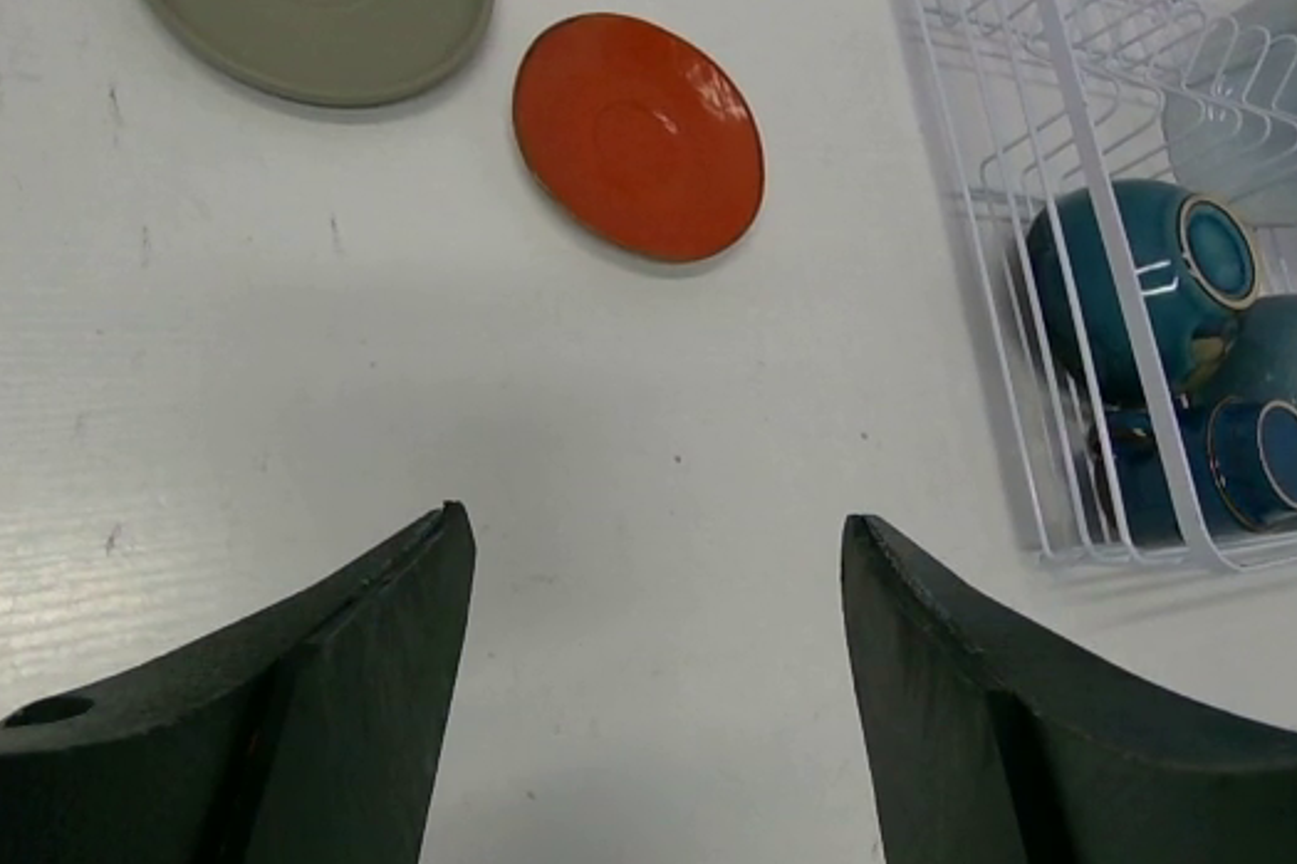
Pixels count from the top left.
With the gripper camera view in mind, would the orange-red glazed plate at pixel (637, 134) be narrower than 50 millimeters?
No.

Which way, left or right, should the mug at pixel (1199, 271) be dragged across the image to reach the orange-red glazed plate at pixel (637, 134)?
left

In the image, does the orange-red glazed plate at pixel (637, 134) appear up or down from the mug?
up

